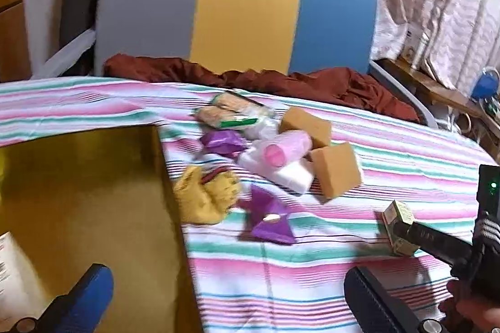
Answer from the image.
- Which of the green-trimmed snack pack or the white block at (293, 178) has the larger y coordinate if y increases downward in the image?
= the white block
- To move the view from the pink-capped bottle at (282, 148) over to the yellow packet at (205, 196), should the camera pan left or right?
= left
